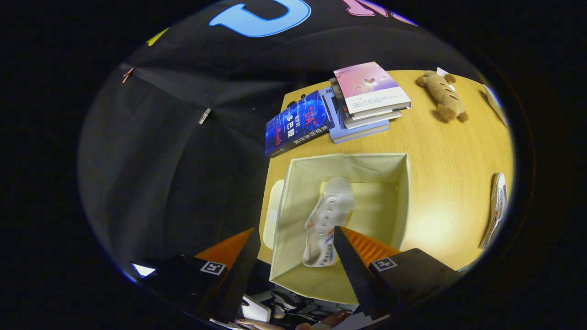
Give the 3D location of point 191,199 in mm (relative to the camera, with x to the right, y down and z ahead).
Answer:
(-516, 159, 585)

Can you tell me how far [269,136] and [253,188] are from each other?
0.450 metres

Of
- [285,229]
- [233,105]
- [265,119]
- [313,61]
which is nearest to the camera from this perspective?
[285,229]

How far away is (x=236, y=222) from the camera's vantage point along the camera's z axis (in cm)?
74.2

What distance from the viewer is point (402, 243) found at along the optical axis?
0.133 metres

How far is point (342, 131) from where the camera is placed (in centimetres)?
37.4

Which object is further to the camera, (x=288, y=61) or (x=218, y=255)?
(x=288, y=61)

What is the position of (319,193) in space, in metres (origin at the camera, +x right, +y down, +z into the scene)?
(0.052, 0.061, 0.351)

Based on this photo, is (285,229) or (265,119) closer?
(285,229)

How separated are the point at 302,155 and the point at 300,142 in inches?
1.91

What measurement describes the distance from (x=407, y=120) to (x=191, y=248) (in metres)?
1.068

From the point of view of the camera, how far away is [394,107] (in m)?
0.267

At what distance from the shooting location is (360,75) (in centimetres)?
32.7

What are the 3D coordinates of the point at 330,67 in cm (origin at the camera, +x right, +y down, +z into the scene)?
(13.7, -48.9, 46.8)

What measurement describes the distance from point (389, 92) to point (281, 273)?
51.6 centimetres

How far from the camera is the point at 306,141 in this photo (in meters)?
0.478

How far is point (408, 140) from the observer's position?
1.006 feet

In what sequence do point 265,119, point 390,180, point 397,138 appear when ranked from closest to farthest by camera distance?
point 390,180 < point 397,138 < point 265,119

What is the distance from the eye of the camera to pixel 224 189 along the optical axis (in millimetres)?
730

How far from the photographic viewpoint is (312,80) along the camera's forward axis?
22.49 inches

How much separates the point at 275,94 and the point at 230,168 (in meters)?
0.511

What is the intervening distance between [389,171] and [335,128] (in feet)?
0.696

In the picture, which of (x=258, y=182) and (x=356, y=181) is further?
(x=258, y=182)
